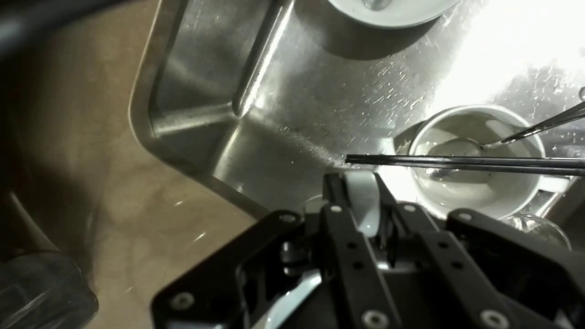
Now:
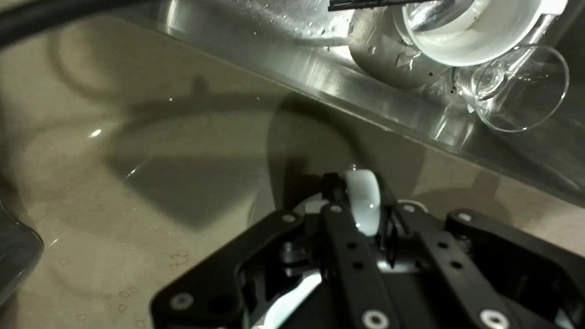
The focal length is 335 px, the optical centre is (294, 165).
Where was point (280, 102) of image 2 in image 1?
hidden
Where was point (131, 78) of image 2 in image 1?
[180, 210]
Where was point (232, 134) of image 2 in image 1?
hidden
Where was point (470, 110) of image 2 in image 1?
hidden
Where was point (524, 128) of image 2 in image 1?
hidden
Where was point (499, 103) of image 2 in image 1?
hidden
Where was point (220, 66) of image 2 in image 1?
[239, 213]
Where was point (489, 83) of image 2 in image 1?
hidden
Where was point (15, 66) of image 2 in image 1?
[113, 188]
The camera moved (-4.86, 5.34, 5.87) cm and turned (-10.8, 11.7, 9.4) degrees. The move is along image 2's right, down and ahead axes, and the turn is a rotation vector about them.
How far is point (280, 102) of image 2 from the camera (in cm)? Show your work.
In image 1: hidden, so can't triangulate
Depth ≈ 18.7 cm
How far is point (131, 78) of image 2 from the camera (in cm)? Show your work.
In image 1: (180, 210)
Lens distortion: small
With the camera's turn undone = (180, 210) rotated by (10.8, -11.7, -9.4) degrees = (104, 173)
Shift in y = 173 - 78 = 95 px
Pixels from centre = 173 - 165 = 8 px
Depth = (focal length * move down - pixels from centre * move ahead) / shift = (335 * 5.34 - 8 * 5.87) / 95 = (1788.9 - 46.96) / 95 = 1741.94 / 95 = 18.3 cm
